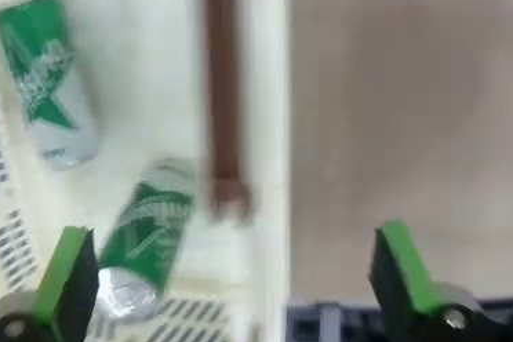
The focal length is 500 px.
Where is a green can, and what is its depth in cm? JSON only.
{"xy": [139, 253], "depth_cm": 30.1}
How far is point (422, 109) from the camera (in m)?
0.343
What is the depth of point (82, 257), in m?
0.124
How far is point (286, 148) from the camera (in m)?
0.370
